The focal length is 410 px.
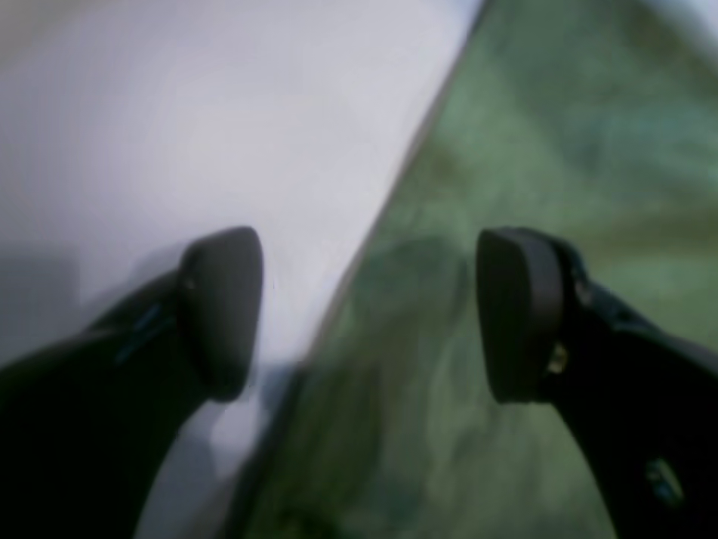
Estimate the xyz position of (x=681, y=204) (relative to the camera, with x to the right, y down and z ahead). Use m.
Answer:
(0.119, -0.024, 0.145)

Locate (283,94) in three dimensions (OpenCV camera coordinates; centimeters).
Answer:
(-2.2, -5.2, 12.4)

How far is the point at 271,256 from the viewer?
12.0 centimetres

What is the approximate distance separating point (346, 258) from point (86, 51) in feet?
0.297

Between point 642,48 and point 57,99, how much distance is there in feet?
0.677

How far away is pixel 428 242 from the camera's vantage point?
130mm

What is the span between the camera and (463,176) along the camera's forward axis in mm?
137

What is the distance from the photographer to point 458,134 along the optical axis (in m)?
0.139

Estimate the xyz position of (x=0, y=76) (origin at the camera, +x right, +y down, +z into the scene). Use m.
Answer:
(-0.093, -0.050, 0.110)

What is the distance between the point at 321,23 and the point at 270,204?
60 millimetres

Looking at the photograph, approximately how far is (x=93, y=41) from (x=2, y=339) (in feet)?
0.271

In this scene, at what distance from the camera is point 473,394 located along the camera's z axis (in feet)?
0.397

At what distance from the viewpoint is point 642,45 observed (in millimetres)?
161

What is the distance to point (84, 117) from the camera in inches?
4.47

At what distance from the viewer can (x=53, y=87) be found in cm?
11.3

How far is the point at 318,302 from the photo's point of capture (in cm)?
12.3

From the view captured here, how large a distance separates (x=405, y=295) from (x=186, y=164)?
73 millimetres

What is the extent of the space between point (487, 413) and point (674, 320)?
0.083 m
